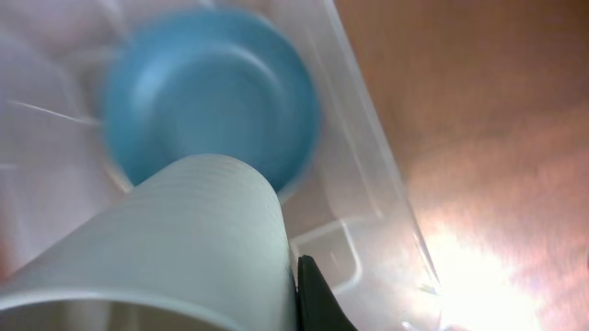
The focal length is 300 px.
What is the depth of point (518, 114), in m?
0.46
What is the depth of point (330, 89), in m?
0.40
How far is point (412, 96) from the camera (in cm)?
42.4
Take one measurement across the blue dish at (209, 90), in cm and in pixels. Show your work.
Actual span ≈ 21.0 cm
Edge pixels: (105, 93), (318, 104)
Span in pixels = √((318 - 105)² + (104 - 93)²) = 213 px
